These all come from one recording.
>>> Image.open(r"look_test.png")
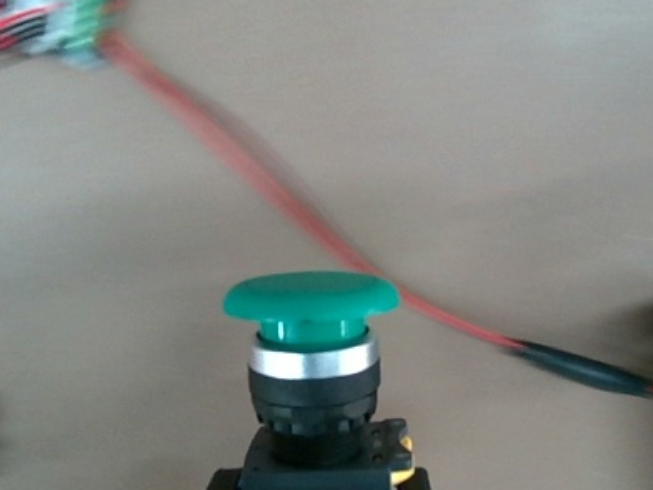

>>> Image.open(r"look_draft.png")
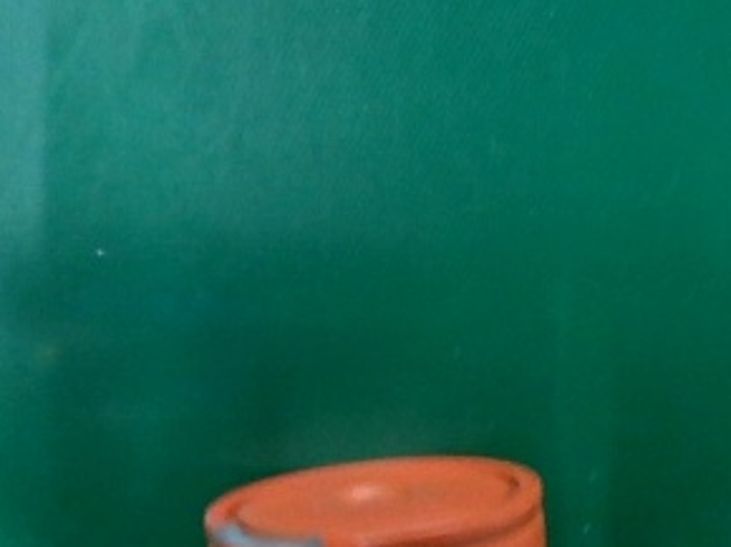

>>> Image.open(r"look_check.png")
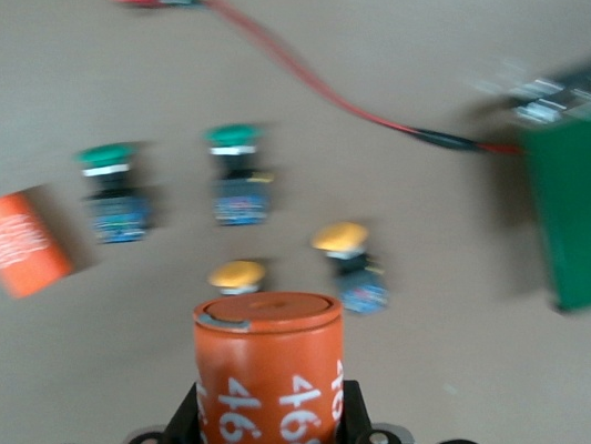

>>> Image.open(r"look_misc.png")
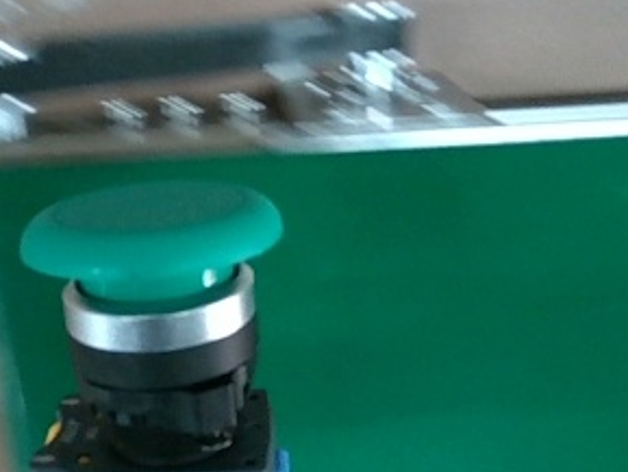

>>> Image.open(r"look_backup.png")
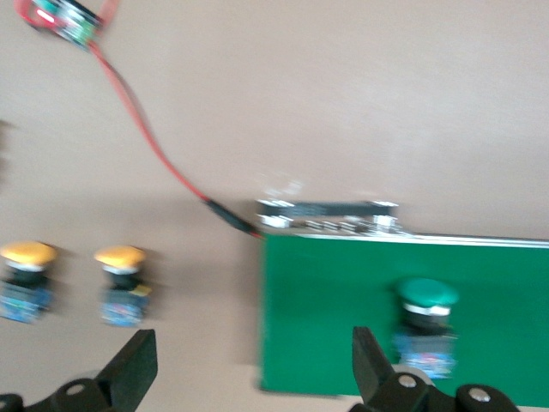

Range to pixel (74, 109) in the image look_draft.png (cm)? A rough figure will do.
Maybe 14 centimetres.
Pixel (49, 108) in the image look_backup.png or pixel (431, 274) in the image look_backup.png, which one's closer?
Pixel (431, 274) in the image look_backup.png is closer.
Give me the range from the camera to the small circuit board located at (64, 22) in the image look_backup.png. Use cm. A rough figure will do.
It's 31 centimetres away.
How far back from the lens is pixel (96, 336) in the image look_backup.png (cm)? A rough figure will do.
Somewhere near 38 centimetres.
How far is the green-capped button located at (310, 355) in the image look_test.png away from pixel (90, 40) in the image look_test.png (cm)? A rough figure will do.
It's about 16 centimetres.
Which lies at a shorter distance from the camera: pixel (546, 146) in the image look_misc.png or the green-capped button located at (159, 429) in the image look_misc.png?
The closer one is the green-capped button located at (159, 429) in the image look_misc.png.
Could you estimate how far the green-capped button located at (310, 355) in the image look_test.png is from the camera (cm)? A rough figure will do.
Maybe 13 centimetres.
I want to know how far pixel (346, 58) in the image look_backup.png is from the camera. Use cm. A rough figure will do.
That's 32 centimetres.
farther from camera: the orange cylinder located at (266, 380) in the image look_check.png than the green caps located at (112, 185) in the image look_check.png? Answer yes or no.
No
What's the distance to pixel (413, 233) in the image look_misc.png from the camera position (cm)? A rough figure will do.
The camera is 21 centimetres from pixel (413, 233) in the image look_misc.png.
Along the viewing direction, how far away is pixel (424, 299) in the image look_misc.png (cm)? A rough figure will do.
About 22 centimetres.
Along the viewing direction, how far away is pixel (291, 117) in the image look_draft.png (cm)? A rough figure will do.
I'd say 14 centimetres.
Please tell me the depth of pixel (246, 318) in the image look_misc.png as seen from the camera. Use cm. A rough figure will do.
Around 13 centimetres.
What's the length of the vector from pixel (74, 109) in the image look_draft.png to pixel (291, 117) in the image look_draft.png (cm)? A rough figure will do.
About 3 centimetres apart.
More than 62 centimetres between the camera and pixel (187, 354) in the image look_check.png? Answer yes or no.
No
